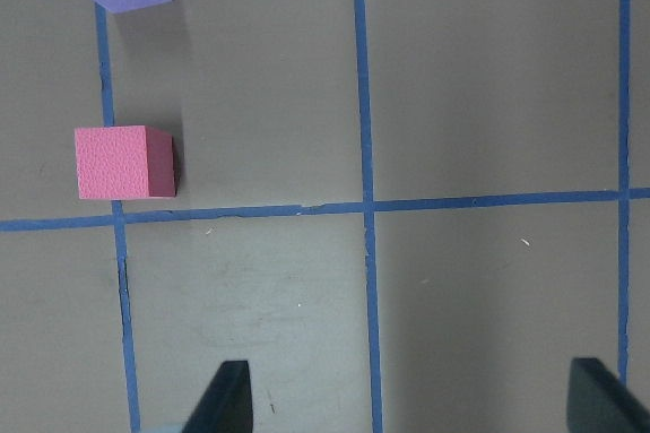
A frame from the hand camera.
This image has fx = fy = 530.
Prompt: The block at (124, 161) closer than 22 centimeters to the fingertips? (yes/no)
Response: No.

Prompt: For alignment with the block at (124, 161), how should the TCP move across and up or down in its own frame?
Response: 22.2 centimeters left and 4.6 centimeters up.

